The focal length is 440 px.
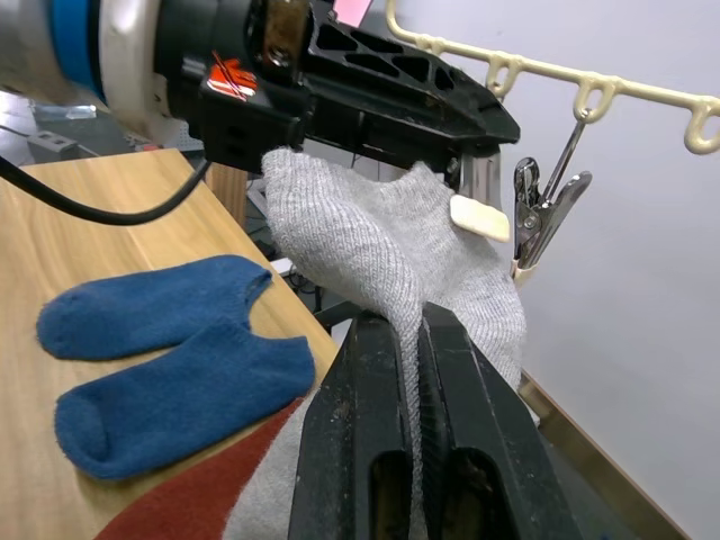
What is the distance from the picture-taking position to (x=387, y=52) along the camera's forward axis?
13.2 cm

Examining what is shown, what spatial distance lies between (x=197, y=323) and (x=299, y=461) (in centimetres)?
31.9

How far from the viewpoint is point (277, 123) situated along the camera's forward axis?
0.383 feet

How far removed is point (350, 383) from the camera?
0.070 m

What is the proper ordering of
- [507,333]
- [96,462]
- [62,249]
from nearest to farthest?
[507,333]
[96,462]
[62,249]

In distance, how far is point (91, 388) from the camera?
11.11 inches

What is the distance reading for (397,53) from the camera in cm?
13.1

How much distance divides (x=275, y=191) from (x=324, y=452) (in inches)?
2.13

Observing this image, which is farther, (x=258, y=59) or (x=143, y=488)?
(x=143, y=488)

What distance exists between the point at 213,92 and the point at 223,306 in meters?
0.282

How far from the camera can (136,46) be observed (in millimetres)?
116

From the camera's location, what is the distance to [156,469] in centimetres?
26.7

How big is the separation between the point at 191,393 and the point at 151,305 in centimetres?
9.2

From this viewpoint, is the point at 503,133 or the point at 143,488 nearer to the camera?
the point at 503,133

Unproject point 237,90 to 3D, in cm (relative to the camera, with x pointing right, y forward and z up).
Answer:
(-3.2, 11.4, 4.6)

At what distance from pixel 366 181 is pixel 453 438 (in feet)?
0.258

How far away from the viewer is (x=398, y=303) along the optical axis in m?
0.085

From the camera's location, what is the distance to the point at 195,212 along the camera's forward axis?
0.463 metres

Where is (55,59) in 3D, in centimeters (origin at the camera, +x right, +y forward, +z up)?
(-8.5, 12.2, 5.9)

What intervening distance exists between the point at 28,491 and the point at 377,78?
29.1cm

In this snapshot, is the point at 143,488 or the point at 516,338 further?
the point at 143,488

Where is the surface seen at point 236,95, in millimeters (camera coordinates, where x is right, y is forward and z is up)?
(-32, 114, 45)

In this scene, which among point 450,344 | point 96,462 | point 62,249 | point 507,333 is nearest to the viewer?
point 450,344
